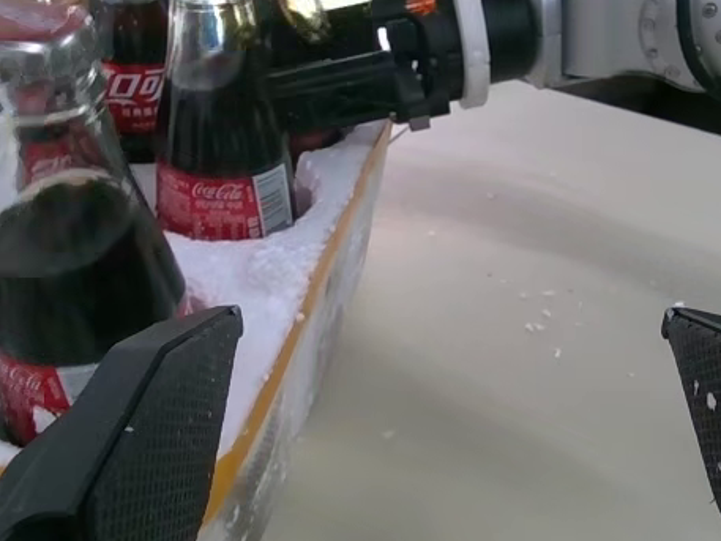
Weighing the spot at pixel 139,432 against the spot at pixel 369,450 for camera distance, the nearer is the spot at pixel 139,432.
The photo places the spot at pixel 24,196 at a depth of 13.5 centimeters.
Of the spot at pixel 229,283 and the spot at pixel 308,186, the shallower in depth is the spot at pixel 229,283.
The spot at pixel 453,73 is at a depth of 26.1 centimeters.
